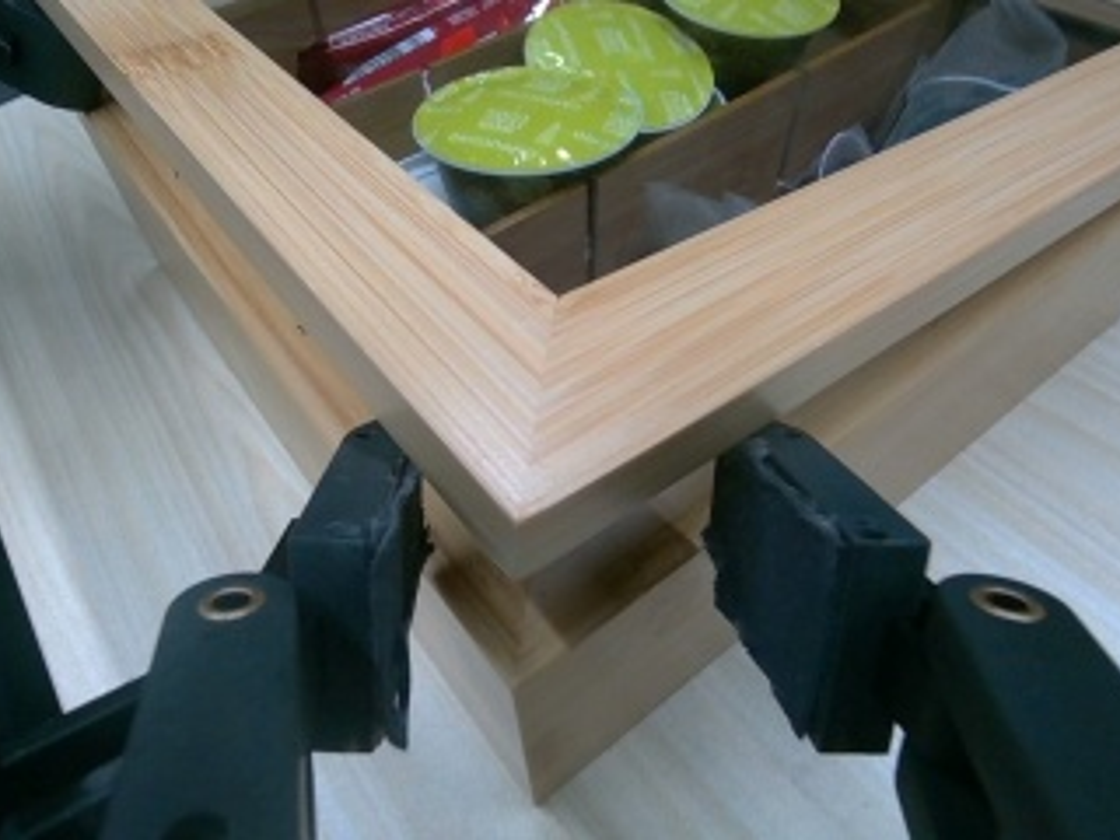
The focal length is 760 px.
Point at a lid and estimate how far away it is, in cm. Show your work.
Position in the image: (523, 120)
Edge pixels: (414, 120), (638, 120)
Size in pixels = 638 - 414 = 224 px
Physical size ~ 5.2 cm
Depth = focal length * physical size / size in pixels = 760 * 5.2 / 224 = 17.6 cm
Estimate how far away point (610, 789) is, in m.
0.161
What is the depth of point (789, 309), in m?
0.086
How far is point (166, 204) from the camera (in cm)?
17.6
